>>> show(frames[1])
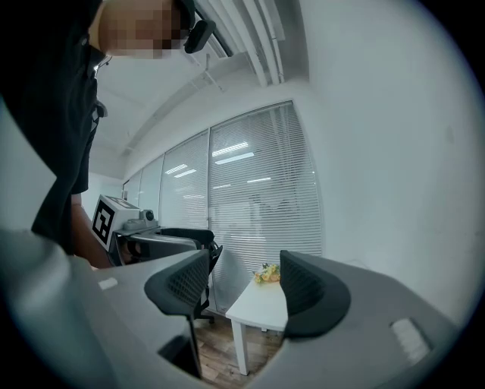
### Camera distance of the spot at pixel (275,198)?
1.04 m

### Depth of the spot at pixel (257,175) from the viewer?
1.14 m

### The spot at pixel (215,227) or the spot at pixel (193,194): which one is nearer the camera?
the spot at pixel (215,227)

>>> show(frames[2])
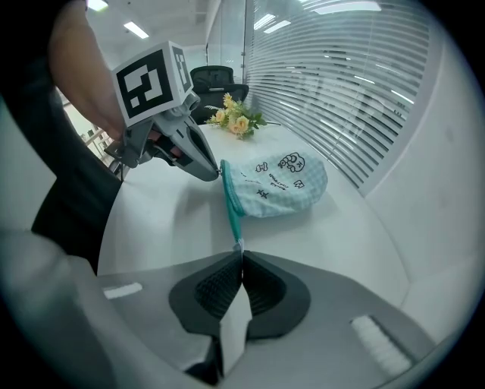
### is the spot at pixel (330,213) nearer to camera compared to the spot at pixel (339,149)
yes

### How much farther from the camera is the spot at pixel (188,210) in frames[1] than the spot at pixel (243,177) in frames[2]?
1.26 m

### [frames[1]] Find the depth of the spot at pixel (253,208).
1.11 m

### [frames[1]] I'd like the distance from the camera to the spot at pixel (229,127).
1.37 m

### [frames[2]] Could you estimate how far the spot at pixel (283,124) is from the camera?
0.54 m

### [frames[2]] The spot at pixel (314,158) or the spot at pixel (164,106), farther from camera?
the spot at pixel (314,158)

